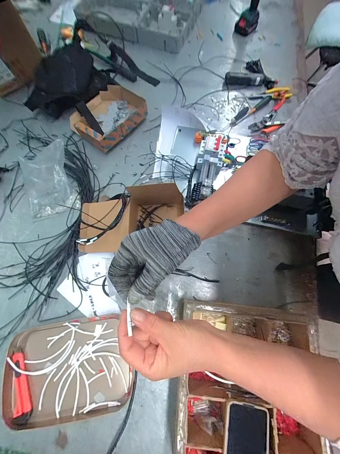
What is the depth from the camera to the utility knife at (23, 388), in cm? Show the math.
Edges: (21, 351), (23, 425)
Real span parallel to the image plane ≈ 17.8 cm
Apparent span = sqrt((23 - 21)^2 + (425 - 351)^2) = 74 px
Focal length ≈ 180 px
Distance = focal length * real span / apparent span = 180 * 17.8 / 74 = 43.3 cm
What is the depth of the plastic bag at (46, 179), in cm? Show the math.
Edges: (56, 138), (76, 209)
Real span parallel to the image plane ≈ 23.1 cm
Apparent span = sqrt((76 - 56)^2 + (209 - 138)^2) = 74 px
Distance = focal length * real span / apparent span = 180 * 23.1 / 74 = 56.2 cm
